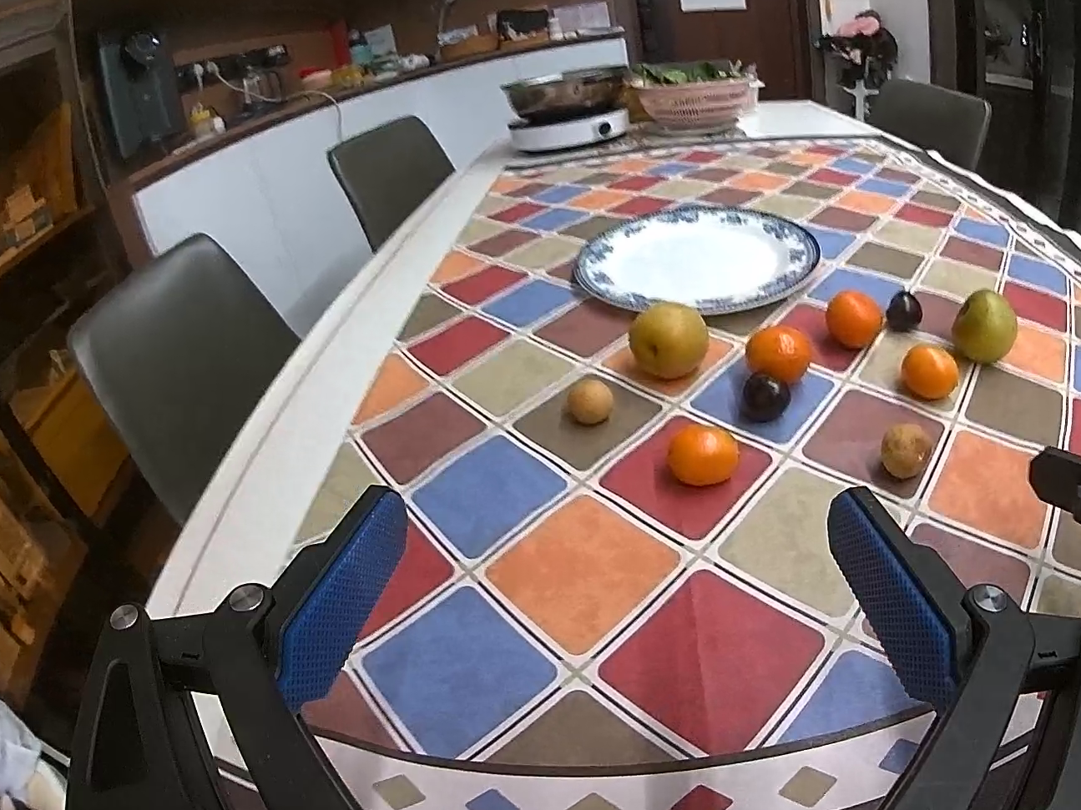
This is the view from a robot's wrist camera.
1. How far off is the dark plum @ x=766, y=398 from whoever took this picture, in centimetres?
27.3
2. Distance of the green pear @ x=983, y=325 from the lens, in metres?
0.268
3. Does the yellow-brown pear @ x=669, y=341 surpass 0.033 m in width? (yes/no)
yes
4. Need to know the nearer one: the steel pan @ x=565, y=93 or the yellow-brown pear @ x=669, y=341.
yellow-brown pear
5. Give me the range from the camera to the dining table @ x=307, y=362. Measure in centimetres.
41.3
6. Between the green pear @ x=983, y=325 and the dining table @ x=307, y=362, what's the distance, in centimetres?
54.1
